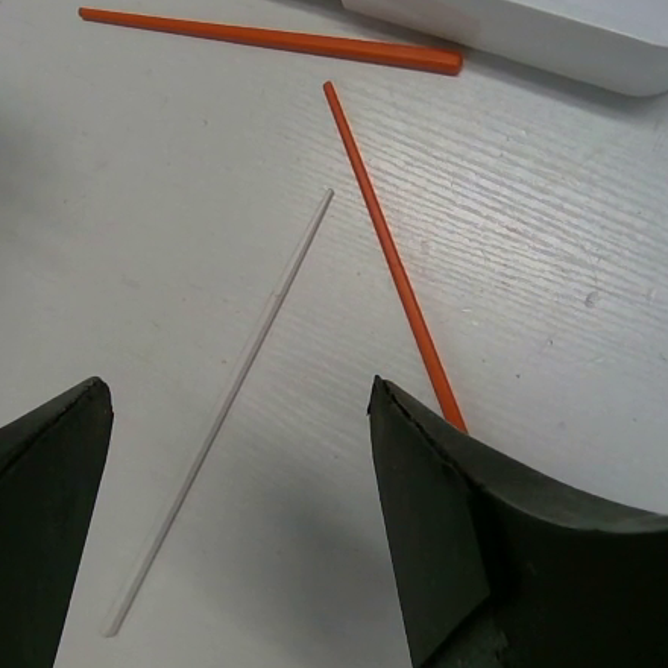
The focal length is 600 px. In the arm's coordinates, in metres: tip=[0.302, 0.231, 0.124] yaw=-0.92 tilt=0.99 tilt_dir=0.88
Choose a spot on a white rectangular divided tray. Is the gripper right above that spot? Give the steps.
White rectangular divided tray: at (586, 18)
Going straight down, the gripper lands at: (335, 383)
Offset right in the image ≈ 0.091 m
Offset up in the image ≈ 0.117 m
Image right, in the arm's axes = (cos(yaw), sin(yaw)) = (cos(-0.92), sin(-0.92)) = (0.606, -0.796)
Image up, in the arm's axes = (-sin(yaw), cos(yaw)) = (0.796, 0.606)
Move = offset right × image right + offset up × image up = 0.091 × (0.606, -0.796) + 0.117 × (0.796, 0.606) = (0.148, -0.002) m
Goal = tip + move = (0.302, 0.231) + (0.148, -0.002) = (0.450, 0.229) m
Length of the move = √(0.148² + (-0.002)²) = 0.148 m
Lined up (within 0.02 m)? 0.148 ≥ 0.02, so no
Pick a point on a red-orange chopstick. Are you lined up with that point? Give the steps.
Red-orange chopstick: at (387, 53)
Going straight down, the gripper lands at: (335, 383)
Offset right in the image ≈ 0.024 m
Offset up in the image ≈ 0.135 m
Image right, in the arm's axes = (cos(yaw), sin(yaw)) = (cos(-0.92), sin(-0.92)) = (0.606, -0.796)
Image up, in the arm's axes = (-sin(yaw), cos(yaw)) = (0.796, 0.606)
Move = offset right × image right + offset up × image up = 0.024 × (0.606, -0.796) + 0.135 × (0.796, 0.606) = (0.122, 0.063) m
Goal = tip + move = (0.302, 0.231) + (0.122, 0.063) = (0.424, 0.294) m
Length of the move = √(0.122² + 0.063²) = 0.137 m
Lined up (within 0.02 m)? 0.137 ≥ 0.02, so no
